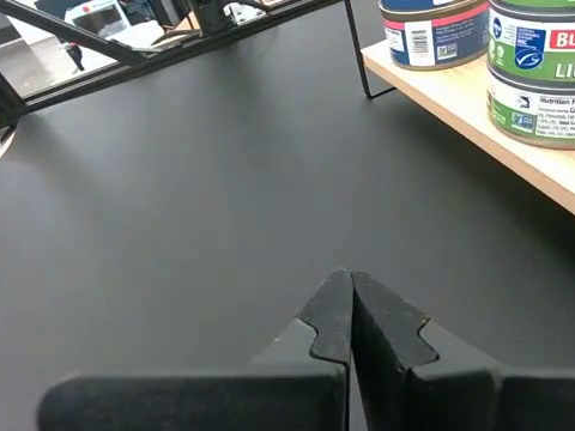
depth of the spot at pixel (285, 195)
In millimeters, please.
306
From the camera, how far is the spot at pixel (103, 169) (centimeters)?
44.9
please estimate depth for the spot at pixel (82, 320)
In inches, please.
10.7
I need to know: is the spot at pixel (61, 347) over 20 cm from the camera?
yep
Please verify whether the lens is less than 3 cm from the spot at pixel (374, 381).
nope
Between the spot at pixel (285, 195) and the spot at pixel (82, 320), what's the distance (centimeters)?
16.6
